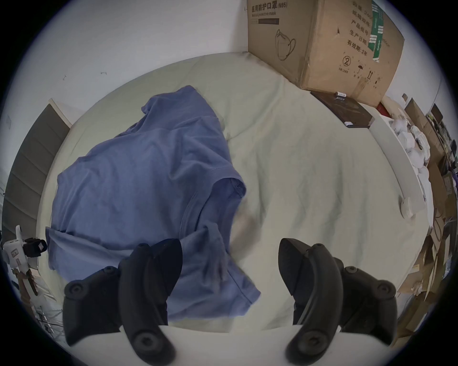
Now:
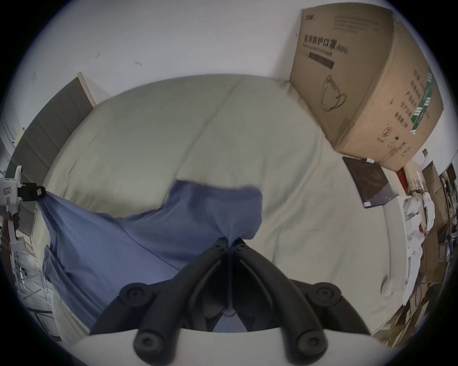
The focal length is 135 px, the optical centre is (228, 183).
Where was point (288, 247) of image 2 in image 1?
[271, 162]
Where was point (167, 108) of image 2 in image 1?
[136, 96]
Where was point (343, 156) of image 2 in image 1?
[311, 92]
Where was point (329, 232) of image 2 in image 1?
[314, 145]
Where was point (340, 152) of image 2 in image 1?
[307, 89]
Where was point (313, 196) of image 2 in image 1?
[285, 118]
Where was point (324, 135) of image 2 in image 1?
[286, 79]
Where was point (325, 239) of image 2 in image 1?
[313, 152]
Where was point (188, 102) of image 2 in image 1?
[154, 86]
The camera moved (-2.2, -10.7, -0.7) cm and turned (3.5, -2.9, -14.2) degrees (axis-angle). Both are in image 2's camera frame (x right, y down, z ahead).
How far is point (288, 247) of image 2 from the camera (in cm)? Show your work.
Same point in image 1: (271, 162)
Lens distortion: too large to triangulate
Estimated depth: about 19.1 cm
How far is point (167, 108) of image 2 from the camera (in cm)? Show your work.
Same point in image 1: (136, 96)
Lens distortion: too large to triangulate
Estimated depth: about 39.5 cm
